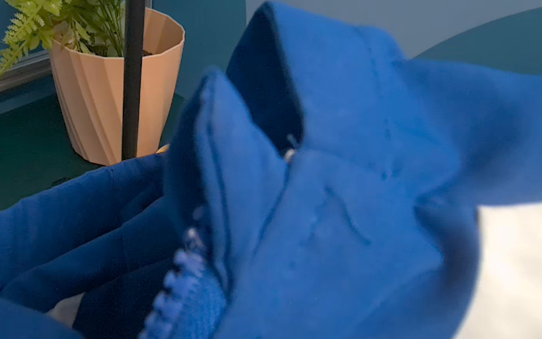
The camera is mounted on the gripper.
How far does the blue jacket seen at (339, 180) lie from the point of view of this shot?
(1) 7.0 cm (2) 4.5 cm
1
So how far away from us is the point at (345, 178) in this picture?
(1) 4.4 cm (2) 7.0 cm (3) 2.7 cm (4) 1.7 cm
2
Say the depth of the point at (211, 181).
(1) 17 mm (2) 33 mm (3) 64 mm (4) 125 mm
3
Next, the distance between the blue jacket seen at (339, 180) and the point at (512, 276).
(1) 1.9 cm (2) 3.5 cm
2
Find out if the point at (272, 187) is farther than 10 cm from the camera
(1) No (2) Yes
1
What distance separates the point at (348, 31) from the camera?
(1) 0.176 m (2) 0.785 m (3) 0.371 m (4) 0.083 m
4
